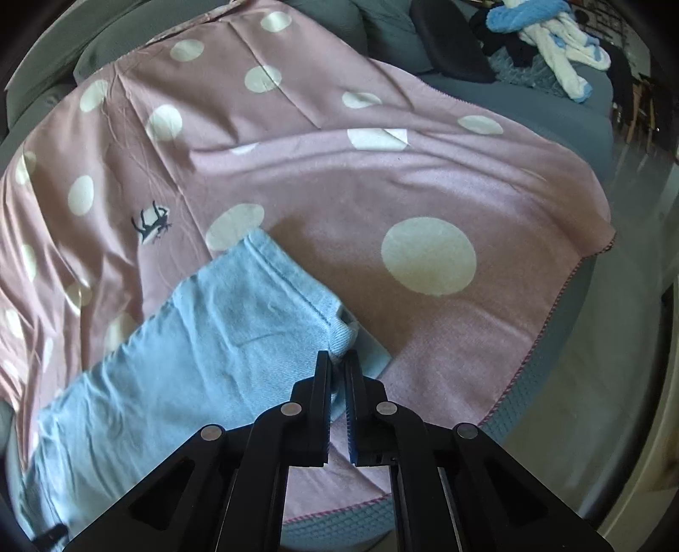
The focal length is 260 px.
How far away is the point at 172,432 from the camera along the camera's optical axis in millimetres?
141

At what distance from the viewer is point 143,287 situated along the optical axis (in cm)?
25.0

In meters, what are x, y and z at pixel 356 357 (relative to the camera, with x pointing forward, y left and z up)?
(0.117, -0.008, -0.030)

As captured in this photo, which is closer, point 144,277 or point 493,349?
point 493,349

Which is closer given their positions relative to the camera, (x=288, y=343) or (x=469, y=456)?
(x=469, y=456)

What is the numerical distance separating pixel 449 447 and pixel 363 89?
47.2 centimetres

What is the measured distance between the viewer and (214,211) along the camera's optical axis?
0.270 metres

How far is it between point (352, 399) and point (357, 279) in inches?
4.04

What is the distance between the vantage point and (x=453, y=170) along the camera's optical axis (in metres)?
0.200

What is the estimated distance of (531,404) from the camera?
120 mm

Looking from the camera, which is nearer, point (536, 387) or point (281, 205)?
point (536, 387)

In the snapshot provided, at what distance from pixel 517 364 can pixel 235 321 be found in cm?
18.8

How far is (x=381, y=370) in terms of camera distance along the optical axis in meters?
0.143

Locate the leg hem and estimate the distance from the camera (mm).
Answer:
[296, 289], 166 mm

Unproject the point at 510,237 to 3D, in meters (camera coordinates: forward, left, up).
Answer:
(0.171, -0.135, 0.042)

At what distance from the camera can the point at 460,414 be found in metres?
0.127

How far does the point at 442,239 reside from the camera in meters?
0.180

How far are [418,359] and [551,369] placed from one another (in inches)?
3.85
